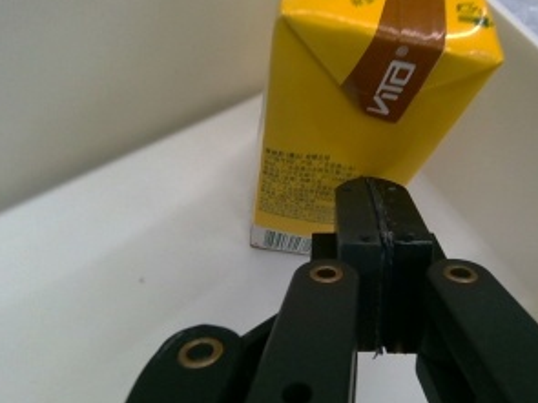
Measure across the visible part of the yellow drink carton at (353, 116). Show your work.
True span: about 4.0 cm
Endpoints: (264, 109), (453, 125)
Span in the image = sqrt((453 - 264)^2 + (125 - 109)^2) = 190 px
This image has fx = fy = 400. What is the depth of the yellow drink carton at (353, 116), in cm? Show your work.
Distance from the camera = focal length * true span / span in the image = 400 * 4.0 / 190 = 8.4 cm
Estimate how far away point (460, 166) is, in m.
0.167
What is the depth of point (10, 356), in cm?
13.1
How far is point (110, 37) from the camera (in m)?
0.129
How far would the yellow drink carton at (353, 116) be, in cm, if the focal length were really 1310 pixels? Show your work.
Distance from the camera = focal length * true span / span in the image = 1310 * 4.0 / 190 = 27.6 cm
